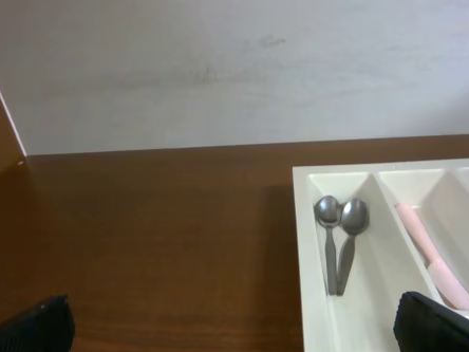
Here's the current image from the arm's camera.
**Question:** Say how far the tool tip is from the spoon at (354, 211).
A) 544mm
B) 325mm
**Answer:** B

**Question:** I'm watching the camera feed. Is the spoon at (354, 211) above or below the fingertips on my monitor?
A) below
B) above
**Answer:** B

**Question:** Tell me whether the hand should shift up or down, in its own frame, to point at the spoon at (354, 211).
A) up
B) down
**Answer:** B

